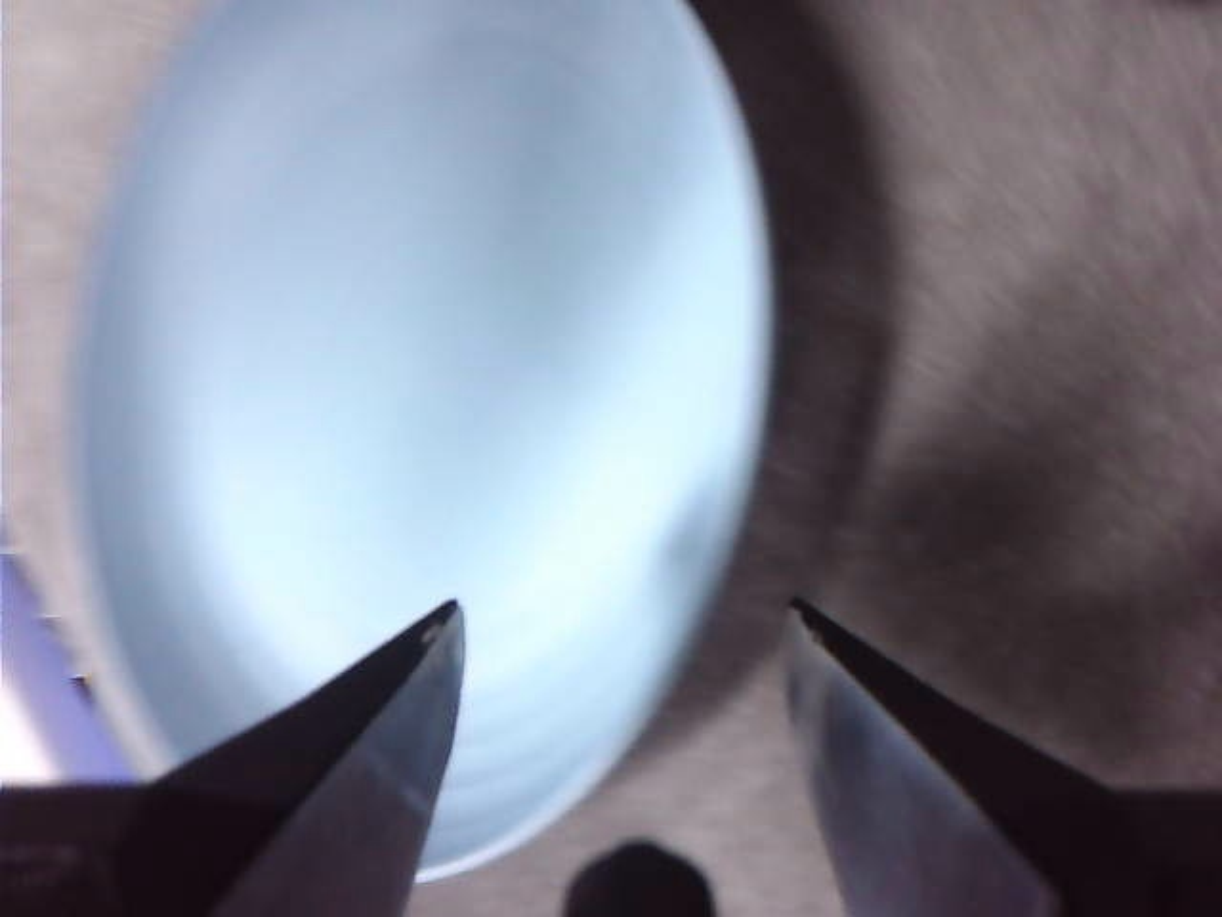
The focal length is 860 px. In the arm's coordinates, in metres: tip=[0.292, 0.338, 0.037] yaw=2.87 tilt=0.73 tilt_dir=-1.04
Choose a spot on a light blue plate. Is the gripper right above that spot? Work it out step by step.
Light blue plate: pixel (419, 384)
Spot straight below the gripper: (694, 614)
Offset right in the image ≈ -0.071 m
Offset up in the image ≈ 0.049 m
Image right, in the arm's axes = (cos(yaw), sin(yaw)) = (cos(2.87), sin(2.87)) = (-0.963, 0.268)
Image up, in the arm's axes = (-sin(yaw), cos(yaw)) = (-0.268, -0.963)
Move = offset right × image right + offset up × image up = -0.071 × (-0.963, 0.268) + 0.049 × (-0.268, -0.963) = (0.055, -0.066) m
Goal = tip + move = (0.292, 0.338) + (0.055, -0.066) = (0.347, 0.272) m
Distance to move = √(0.055² + (-0.066)²) = 0.086 m
Lined up (within 0.02 m)? 0.086 ≥ 0.02, so no
